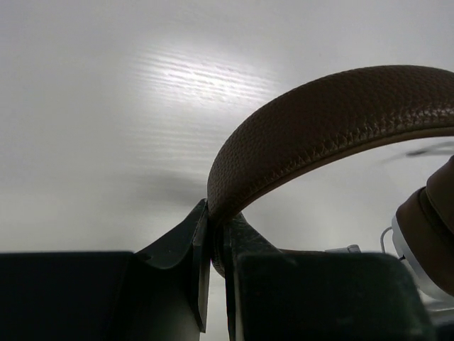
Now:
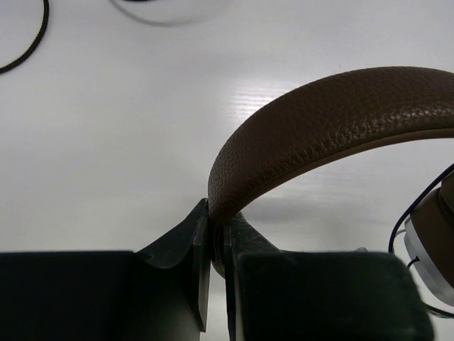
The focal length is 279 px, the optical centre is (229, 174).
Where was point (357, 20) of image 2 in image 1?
[337, 12]
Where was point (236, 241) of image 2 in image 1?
on the gripper
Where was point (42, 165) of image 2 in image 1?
out of view
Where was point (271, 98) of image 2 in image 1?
[260, 79]
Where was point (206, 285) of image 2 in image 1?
on the gripper
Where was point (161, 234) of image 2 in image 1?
[142, 221]
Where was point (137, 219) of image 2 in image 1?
[114, 206]
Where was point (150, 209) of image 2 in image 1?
[128, 194]
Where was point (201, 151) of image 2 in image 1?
[188, 130]
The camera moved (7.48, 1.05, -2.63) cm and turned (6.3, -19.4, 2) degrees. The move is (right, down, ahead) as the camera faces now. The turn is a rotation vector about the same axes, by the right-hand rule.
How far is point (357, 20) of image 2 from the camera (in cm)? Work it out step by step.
Same point in image 1: (337, 12)
Lens distortion: small
Corrected for the turn = (337, 12) rotated by (-6.3, 19.4, -2) degrees = (449, 16)
Parallax in x = 449 - 357 = 92 px
Pixels from centre = 449 - 229 = 220 px
Depth = (focal length * move right - pixels from centre * move ahead) / parallax = (279 * 7.48 - 220 * (-2.63)) / 92 = (2086.92 - (-578.6)) / 92 = 2665.52 / 92 = 29.0 cm
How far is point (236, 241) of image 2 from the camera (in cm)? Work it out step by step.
Same point in image 1: it moves with the camera, so can't triangulate
Estimated depth ~ 8.7 cm
